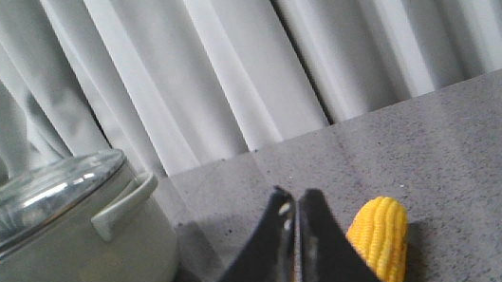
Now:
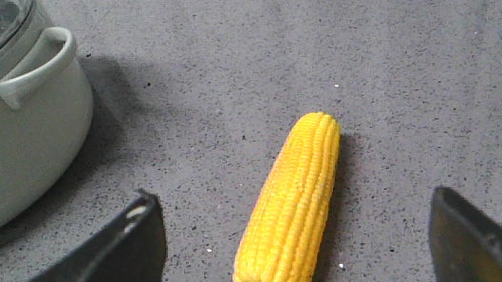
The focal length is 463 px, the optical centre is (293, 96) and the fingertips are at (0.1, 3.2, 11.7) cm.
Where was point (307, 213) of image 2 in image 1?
[374, 275]
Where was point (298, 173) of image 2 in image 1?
[360, 243]
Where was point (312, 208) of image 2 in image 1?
[380, 271]
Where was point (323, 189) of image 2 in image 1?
[390, 256]
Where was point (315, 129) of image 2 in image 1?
[375, 208]
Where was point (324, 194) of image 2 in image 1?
[392, 260]
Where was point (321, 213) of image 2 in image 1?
[391, 277]
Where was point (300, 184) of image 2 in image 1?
[363, 251]
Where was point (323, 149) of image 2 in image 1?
[385, 222]
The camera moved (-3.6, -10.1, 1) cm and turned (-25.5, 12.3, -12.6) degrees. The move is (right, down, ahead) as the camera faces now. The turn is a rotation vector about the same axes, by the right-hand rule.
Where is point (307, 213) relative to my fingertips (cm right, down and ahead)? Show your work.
Match in image 1: (374, 275)
Lens distortion: small
With the camera's turn undone = (374, 275) rotated by (25.5, -12.3, 12.6) degrees = (255, 63)
Disparity in y = 63 - 213 = -150 px
Pixels from centre = 63 - 96 = -33 px
Depth = (focal length * move down - pixels from centre * move ahead) / disparity = (463 * (-10.1) - (-33) * 1) / (-150) = (-4676.3 - (-33)) / (-150) = -4643.3 / (-150) = 31.0 cm
Right of the camera = (x - centre x) * depth / focal length = (307 - 293) * 31.0 / 463 = 0.9 cm
Down from the camera = (y - centre y) * depth / focal length = (213 - 96) * 31.0 / 463 = 7.8 cm
Offset = (right, down, depth) - fingertips = (0.9, 7.8, 31.0) - (0.1, 3.2, 11.7) = (0.8, 4.6, 19.3) cm
Is that point where the fingertips would close? no
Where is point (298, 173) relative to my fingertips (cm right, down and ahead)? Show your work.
Match in image 1: (360, 243)
Lens distortion: small
With the camera's turn undone = (360, 243) rotated by (25.5, -12.3, 12.6) degrees = (249, 32)
Disparity in y = 32 - 173 = -141 px
Pixels from centre = 32 - 96 = -64 px
Depth = (focal length * move down - pixels from centre * move ahead) / disparity = (463 * (-10.1) - (-64) * 1) / (-141) = (-4676.3 - (-64)) / (-141) = -4612.3 / (-141) = 32.7 cm
Right of the camera = (x - centre x) * depth / focal length = (298 - 293) * 32.7 / 463 = 0.4 cm
Down from the camera = (y - centre y) * depth / focal length = (173 - 96) * 32.7 / 463 = 5.4 cm
Offset = (right, down, depth) - fingertips = (0.4, 5.4, 32.7) - (0.1, 3.2, 11.7) = (0.3, 2.2, 21.0) cm
Is that point where the fingertips would close? no
